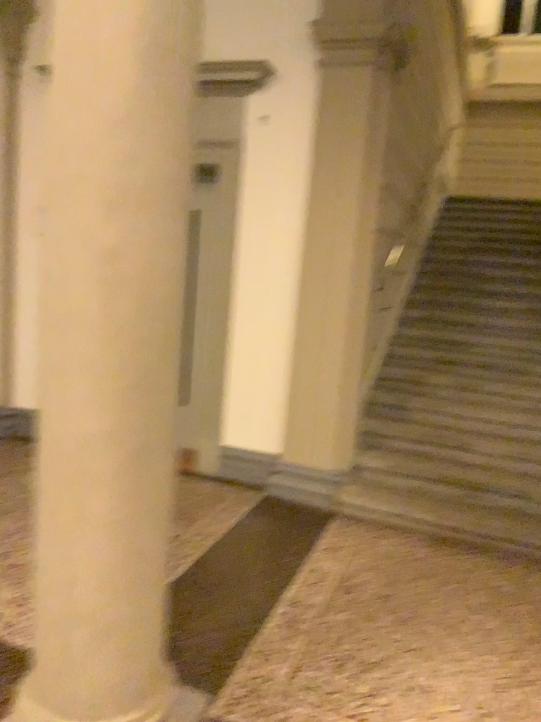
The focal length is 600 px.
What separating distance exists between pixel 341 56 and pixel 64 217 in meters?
2.78

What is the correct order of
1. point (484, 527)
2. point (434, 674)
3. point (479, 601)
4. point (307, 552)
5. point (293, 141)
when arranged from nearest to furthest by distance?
1. point (434, 674)
2. point (479, 601)
3. point (307, 552)
4. point (484, 527)
5. point (293, 141)

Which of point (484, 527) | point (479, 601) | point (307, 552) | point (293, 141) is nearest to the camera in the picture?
point (479, 601)

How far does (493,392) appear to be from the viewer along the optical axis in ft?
15.5

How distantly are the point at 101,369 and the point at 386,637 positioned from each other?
1.84m

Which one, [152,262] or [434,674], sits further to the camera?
[434,674]

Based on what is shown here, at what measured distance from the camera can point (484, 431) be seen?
431 centimetres

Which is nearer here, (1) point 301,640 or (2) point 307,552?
(1) point 301,640

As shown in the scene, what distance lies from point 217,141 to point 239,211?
1.60 feet

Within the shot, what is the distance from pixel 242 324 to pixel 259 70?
1.63 m

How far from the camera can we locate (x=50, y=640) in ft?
5.23

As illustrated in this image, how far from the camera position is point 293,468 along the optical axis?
13.1ft

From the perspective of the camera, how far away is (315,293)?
382cm

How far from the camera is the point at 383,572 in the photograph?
10.3 ft

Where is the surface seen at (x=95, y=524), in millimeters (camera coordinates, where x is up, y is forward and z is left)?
(-448, 1567, 454)

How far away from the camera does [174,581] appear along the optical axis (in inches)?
113

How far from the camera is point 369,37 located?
3629 millimetres

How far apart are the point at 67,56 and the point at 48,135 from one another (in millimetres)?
186

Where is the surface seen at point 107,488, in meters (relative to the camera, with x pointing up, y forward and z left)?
(-0.35, 1.56, 0.42)

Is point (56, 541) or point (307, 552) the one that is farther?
point (307, 552)

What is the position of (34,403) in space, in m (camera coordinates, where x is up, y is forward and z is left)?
(-0.13, 1.51, 0.59)

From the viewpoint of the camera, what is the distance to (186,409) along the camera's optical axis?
4.34 meters

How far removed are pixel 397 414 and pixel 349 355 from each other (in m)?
1.00
